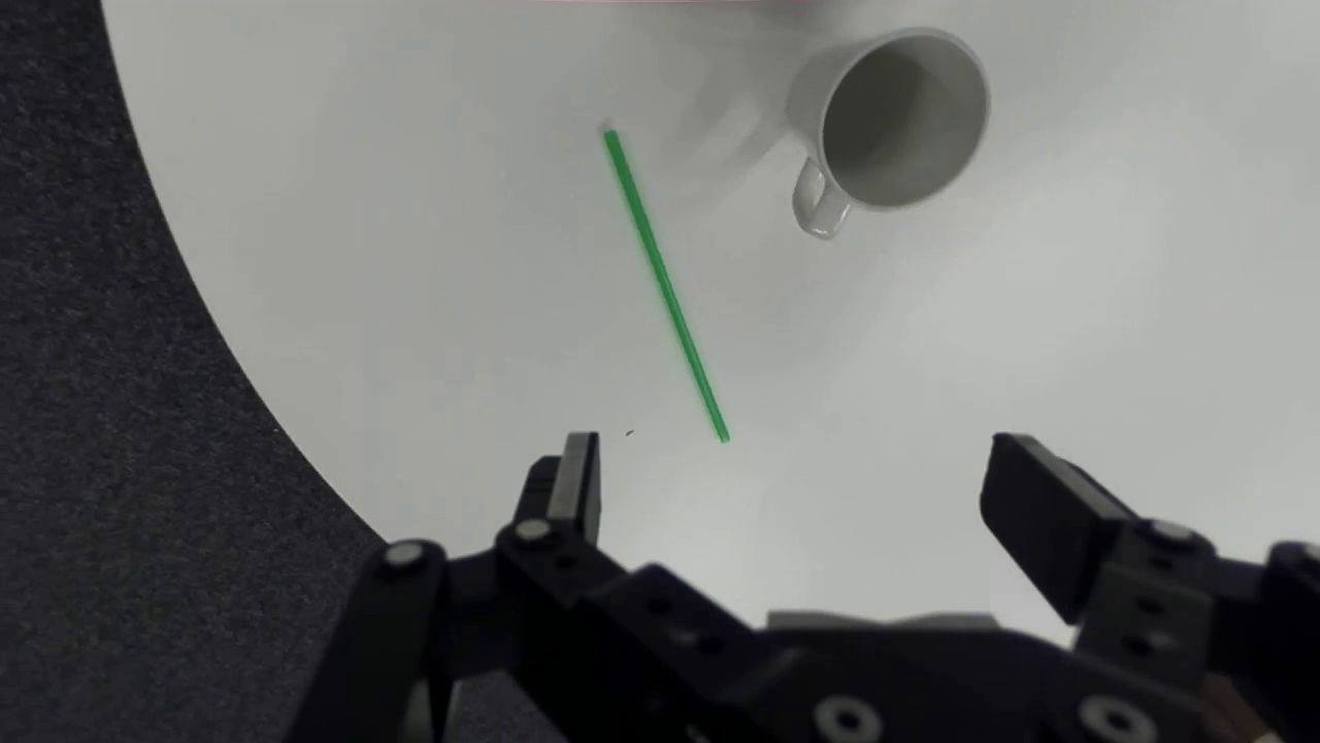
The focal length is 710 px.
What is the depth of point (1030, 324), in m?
0.532
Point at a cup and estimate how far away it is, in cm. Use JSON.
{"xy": [891, 91], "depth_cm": 41.7}
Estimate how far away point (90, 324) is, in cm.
123.1
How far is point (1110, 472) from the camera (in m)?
0.609
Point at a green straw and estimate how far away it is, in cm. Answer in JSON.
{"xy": [612, 135], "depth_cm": 44.1}
